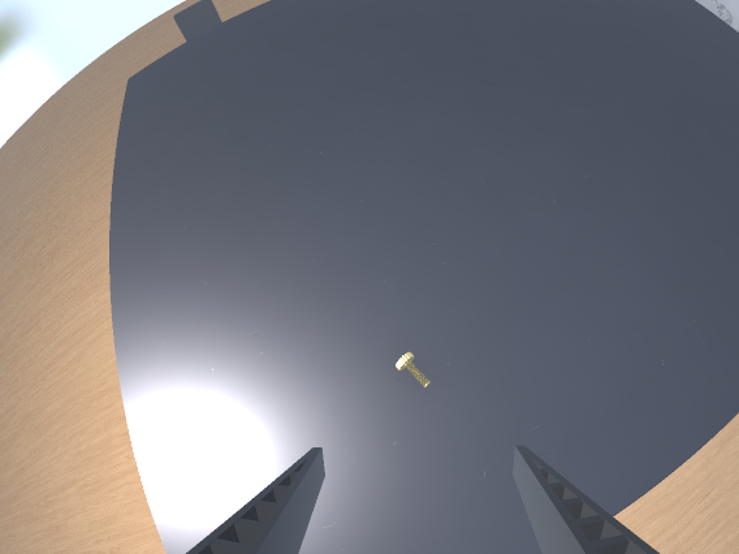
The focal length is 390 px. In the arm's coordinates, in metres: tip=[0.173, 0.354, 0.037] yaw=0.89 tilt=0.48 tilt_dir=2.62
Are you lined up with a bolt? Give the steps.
Bolt: pixel (411, 368)
Spot straight below the gripper: (435, 454)
Offset right in the picture: about -0.014 m
Offset up in the picture: about 0.059 m
Picture right, in the arm's axes = (cos(yaw), sin(yaw)) = (cos(0.89), sin(0.89)) = (0.629, 0.777)
Picture up, in the arm's axes = (-sin(yaw), cos(yaw)) = (-0.777, 0.629)
Move = offset right * picture right + offset up * picture up = -0.014 * (0.629, 0.777) + 0.059 * (-0.777, 0.629) = (-0.055, 0.026) m
Goal = tip + move = (0.173, 0.354) + (-0.055, 0.026) = (0.118, 0.380) m
Distance to move = sqrt((-0.055)^2 + 0.026^2) = 0.061 m
Lined up (within 0.02 m)? 0.061 >= 0.02, so no
